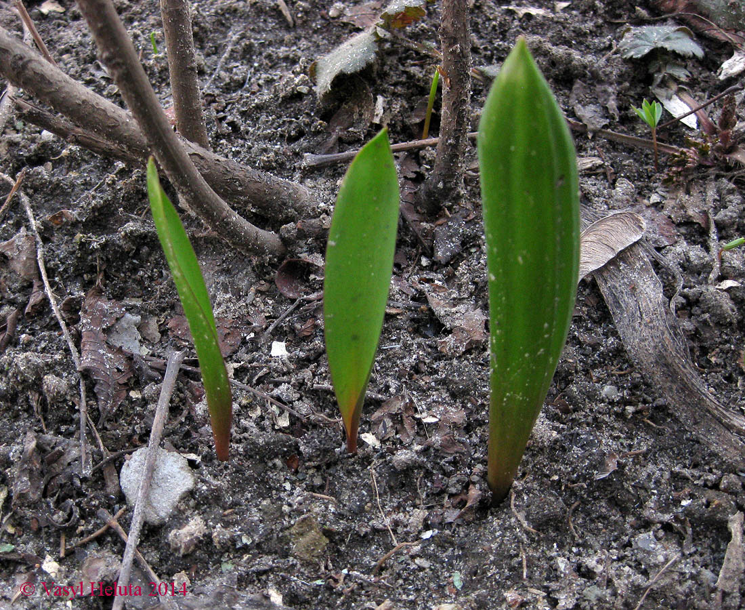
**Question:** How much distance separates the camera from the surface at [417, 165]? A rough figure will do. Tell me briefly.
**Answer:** The camera is separated from the surface at [417, 165] by 20 centimeters.

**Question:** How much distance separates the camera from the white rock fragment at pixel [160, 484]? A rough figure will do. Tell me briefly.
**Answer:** The camera is separated from the white rock fragment at pixel [160, 484] by 15 centimeters.

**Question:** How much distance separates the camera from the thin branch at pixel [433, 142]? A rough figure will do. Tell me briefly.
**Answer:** The camera is separated from the thin branch at pixel [433, 142] by 20 centimeters.

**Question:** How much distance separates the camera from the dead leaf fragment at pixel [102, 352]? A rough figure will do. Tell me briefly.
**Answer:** The camera is separated from the dead leaf fragment at pixel [102, 352] by 17 centimeters.

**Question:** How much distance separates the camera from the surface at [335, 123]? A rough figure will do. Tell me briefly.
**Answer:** The camera is separated from the surface at [335, 123] by 21 centimeters.

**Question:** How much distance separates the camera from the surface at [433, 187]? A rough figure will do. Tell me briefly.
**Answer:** The camera is separated from the surface at [433, 187] by 19 centimeters.

